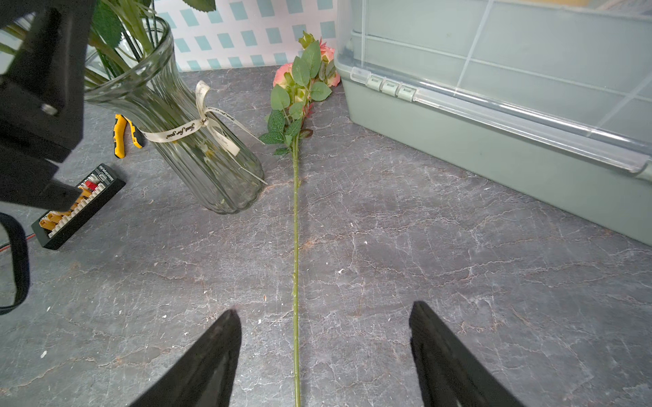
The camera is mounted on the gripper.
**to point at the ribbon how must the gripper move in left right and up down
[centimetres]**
Left 15.6 centimeters, up 3.6 centimeters.

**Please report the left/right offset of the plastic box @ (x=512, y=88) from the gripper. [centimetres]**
Right 17.7 centimeters.

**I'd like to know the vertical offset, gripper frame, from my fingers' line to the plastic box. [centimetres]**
Up 7.8 centimeters.

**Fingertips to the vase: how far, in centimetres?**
22.3 centimeters.

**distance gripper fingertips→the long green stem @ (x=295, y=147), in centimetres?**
31.0 centimeters.

